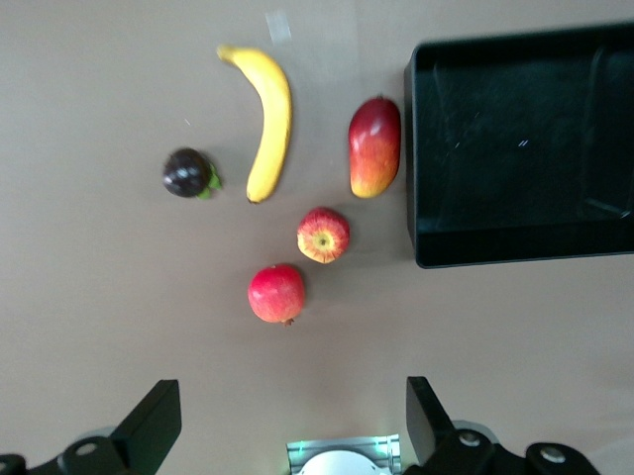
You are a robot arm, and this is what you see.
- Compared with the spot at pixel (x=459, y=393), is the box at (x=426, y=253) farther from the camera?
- No.
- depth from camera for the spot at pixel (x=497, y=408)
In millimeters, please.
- Maybe 635 millimeters.
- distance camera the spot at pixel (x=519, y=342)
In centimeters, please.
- 59.2 centimeters or so.
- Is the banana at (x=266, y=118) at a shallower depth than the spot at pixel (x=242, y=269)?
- Yes.
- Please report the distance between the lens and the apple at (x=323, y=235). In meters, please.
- Maybe 0.481 meters.
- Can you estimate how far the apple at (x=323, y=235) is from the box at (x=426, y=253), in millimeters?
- Straight line: 130 millimeters.
